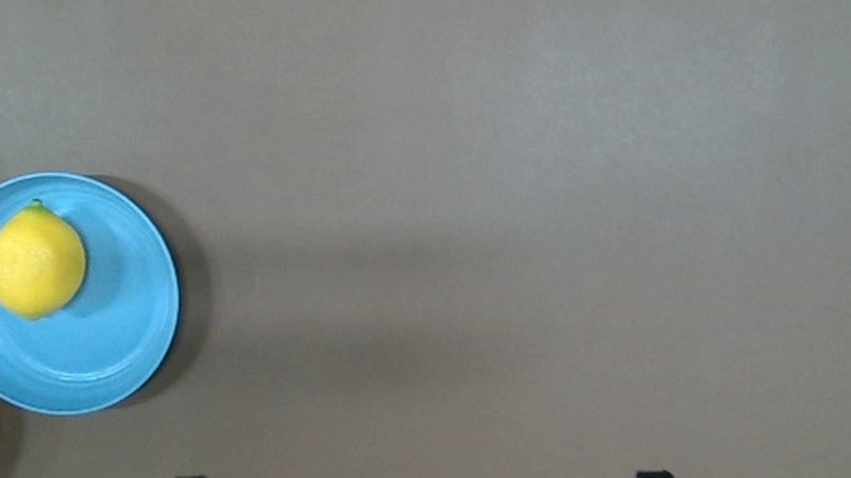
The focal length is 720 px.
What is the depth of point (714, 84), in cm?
57.0
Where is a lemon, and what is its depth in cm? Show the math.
Pixel: (36, 253)
Edge pixels: (0, 230), (70, 300)
Span in pixels = sqrt((70 - 0)^2 + (300 - 230)^2) = 99 px
Actual span ≈ 7.2 cm
Distance = focal length * actual span / span in pixels = 720 * 7.2 / 99 = 52.4 cm
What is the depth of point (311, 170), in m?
0.59
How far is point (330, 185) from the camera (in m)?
0.59
